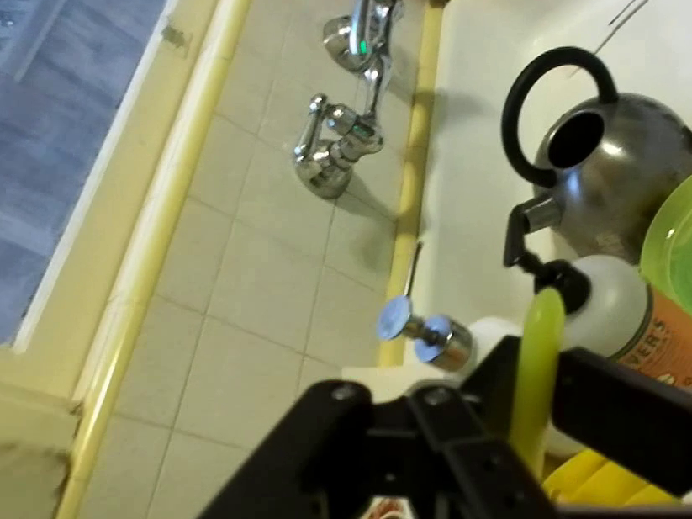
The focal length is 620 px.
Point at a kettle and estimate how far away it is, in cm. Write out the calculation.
Position in the image: (620, 153)
Edge pixels: (534, 230), (632, 93)
Apparent span = sqrt((632 - 534)**2 + (230 - 93)**2) = 168 px
True span ~ 18.4 cm
Distance from the camera = focal length * true span / apparent span = 620 * 18.4 / 168 = 67.9 cm
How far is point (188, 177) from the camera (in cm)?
59.3
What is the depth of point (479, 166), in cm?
81.2
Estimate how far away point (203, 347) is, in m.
0.557
